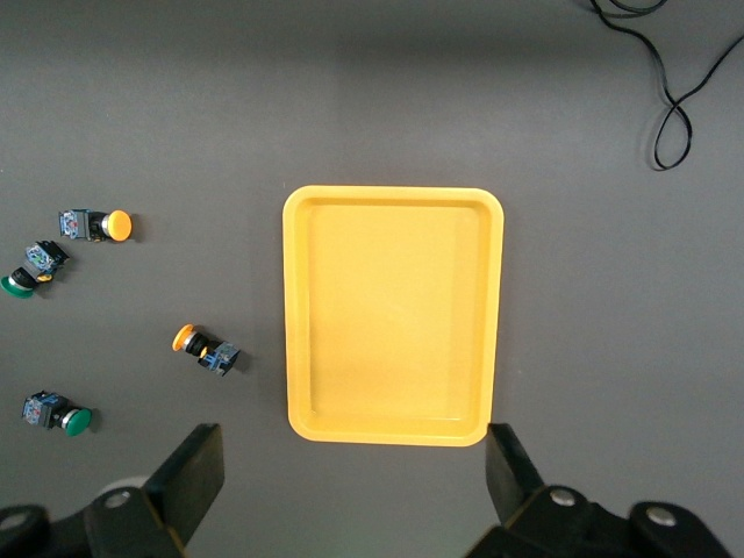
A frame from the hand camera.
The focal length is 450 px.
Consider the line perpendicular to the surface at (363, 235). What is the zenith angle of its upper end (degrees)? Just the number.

1

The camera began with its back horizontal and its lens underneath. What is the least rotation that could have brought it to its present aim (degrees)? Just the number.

11

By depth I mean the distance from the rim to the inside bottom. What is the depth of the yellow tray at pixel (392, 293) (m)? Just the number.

0.029

